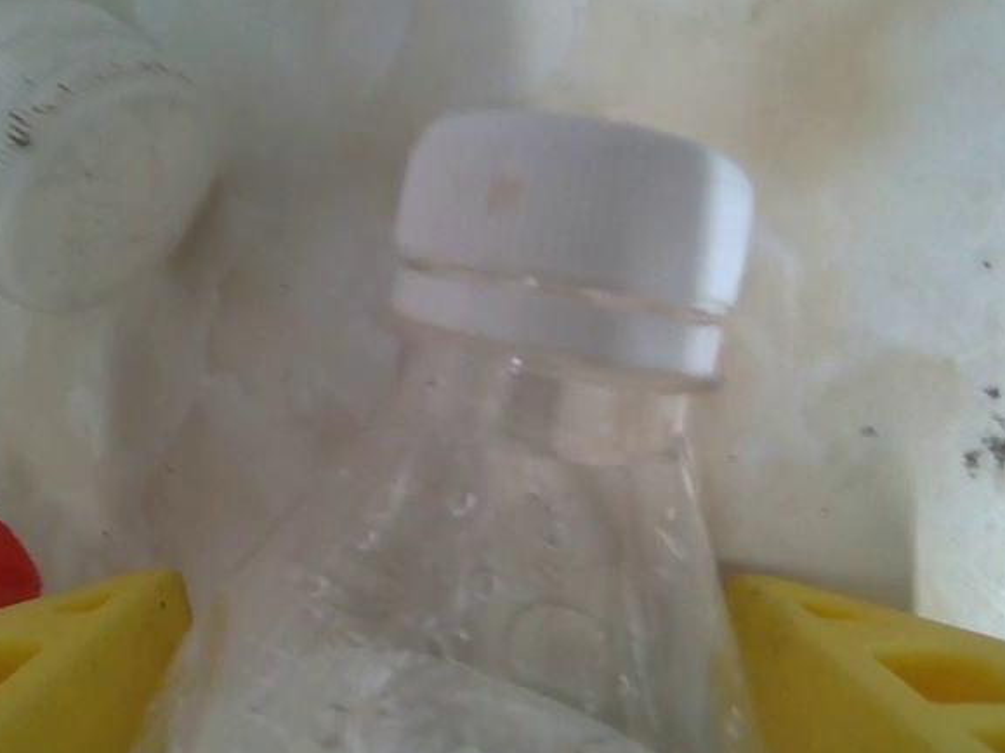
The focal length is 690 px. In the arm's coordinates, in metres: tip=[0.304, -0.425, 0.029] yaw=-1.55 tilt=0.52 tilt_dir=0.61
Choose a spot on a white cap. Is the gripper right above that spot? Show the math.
White cap: pixel (570, 236)
Where the gripper would land: (454, 608)
Offset right in the image ≈ 0.017 m
Offset up in the image ≈ 0.048 m
Image right, in the arm's axes = (cos(yaw), sin(yaw)) = (cos(-1.55), sin(-1.55)) = (0.021, -1.000)
Image up, in the arm's axes = (-sin(yaw), cos(yaw)) = (1.000, 0.021)
Move = offset right × image right + offset up × image up = 0.017 × (0.021, -1.000) + 0.048 × (1.000, 0.021) = (0.048, -0.016) m
Goal = tip + move = (0.304, -0.425) + (0.048, -0.016) = (0.352, -0.441) m
Distance to move = √(0.048² + (-0.016)²) = 0.051 m
Lined up (within 0.02 m)? 0.051 ≥ 0.02, so no
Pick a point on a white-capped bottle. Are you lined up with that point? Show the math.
White-capped bottle: pixel (61, 162)
Where the gripper would land: (454, 608)
Offset right in the image ≈ -0.043 m
Offset up in the image ≈ 0.058 m
Image right, in the arm's axes = (cos(yaw), sin(yaw)) = (cos(-1.55), sin(-1.55)) = (0.021, -1.000)
Image up, in the arm's axes = (-sin(yaw), cos(yaw)) = (1.000, 0.021)
Move = offset right × image right + offset up × image up = -0.043 × (0.021, -1.000) + 0.058 × (1.000, 0.021) = (0.057, 0.044) m
Goal = tip + move = (0.304, -0.425) + (0.057, 0.044) = (0.361, -0.381) m
Distance to move = √(0.057² + 0.044²) = 0.072 m
Lined up (within 0.02 m)? 0.072 ≥ 0.02, so no
